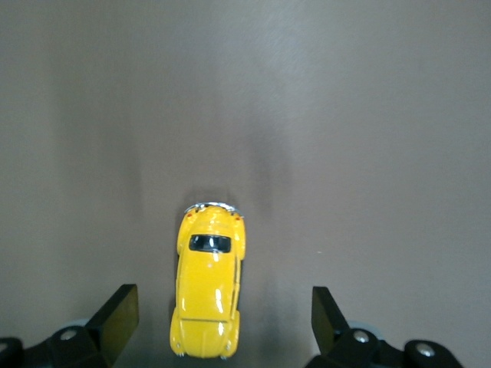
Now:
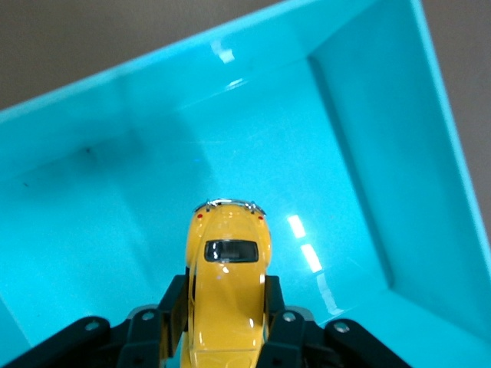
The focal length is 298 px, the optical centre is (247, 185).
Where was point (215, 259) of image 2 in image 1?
moved
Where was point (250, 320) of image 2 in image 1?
moved
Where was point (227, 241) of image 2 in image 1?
moved
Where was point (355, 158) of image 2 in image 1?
out of view
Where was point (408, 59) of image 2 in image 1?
out of view
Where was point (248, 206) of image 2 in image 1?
moved
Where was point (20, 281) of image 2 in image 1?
out of view
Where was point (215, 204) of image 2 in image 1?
moved
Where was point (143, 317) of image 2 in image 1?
on the gripper
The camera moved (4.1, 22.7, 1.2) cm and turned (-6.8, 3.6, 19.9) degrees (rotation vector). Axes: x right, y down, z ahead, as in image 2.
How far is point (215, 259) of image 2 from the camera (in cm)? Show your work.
In image 1: it moved, so can't triangulate
Depth by eye: about 14.7 cm
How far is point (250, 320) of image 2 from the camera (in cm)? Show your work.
In image 1: it moved, so can't triangulate
Depth by eye: about 14.5 cm
